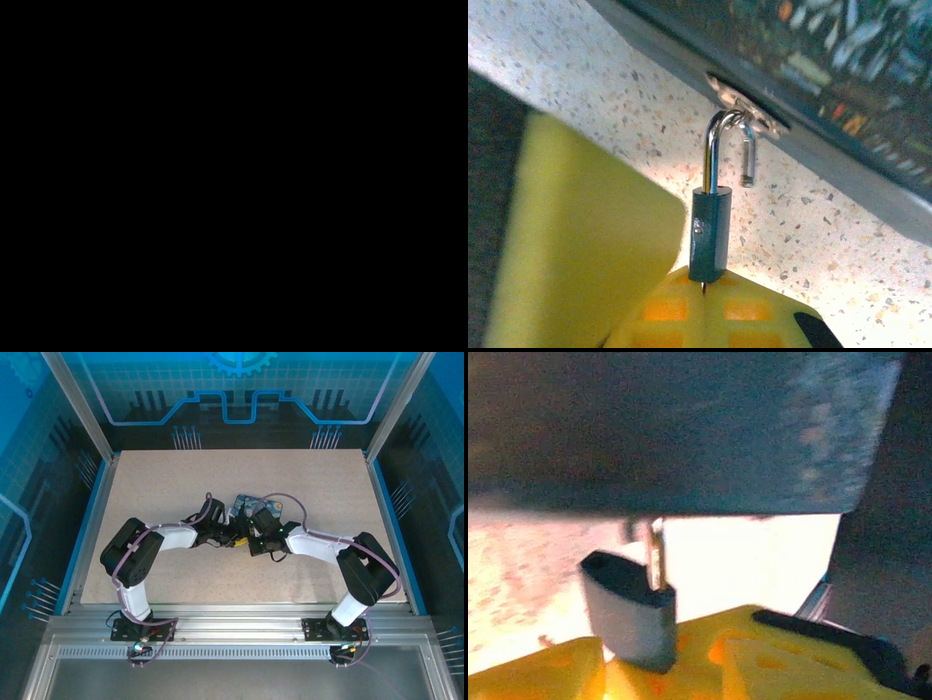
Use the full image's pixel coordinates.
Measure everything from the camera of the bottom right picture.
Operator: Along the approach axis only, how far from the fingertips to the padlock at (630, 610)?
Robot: 0.009m.
